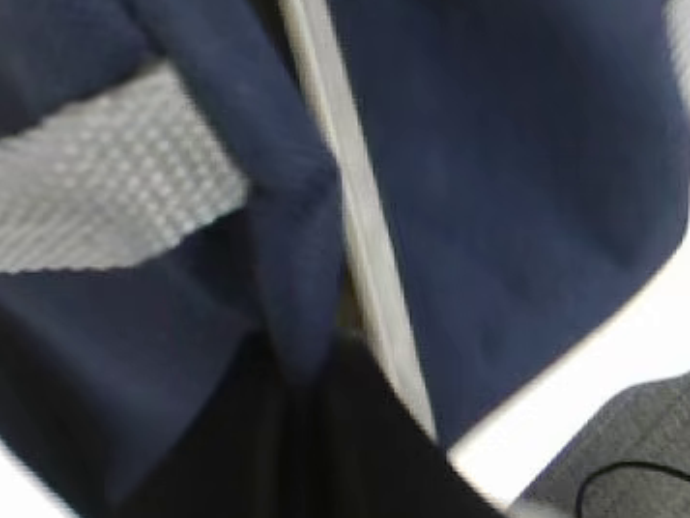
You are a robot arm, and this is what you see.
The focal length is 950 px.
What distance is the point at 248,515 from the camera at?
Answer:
7.7 centimetres
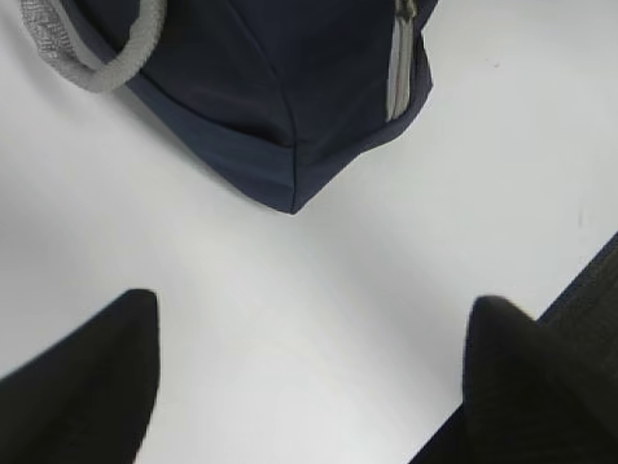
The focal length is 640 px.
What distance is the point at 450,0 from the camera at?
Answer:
41.2 centimetres
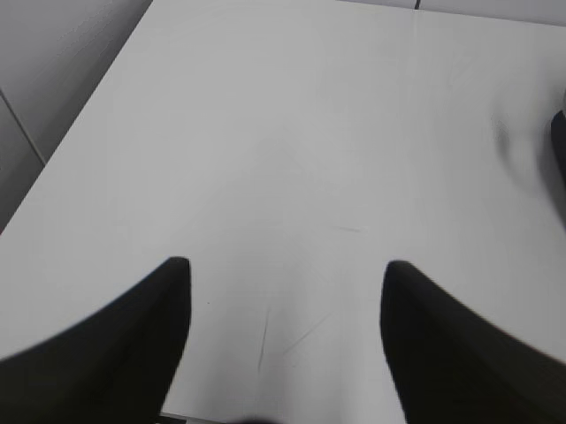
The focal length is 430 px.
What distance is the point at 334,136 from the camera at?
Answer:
42.6 centimetres
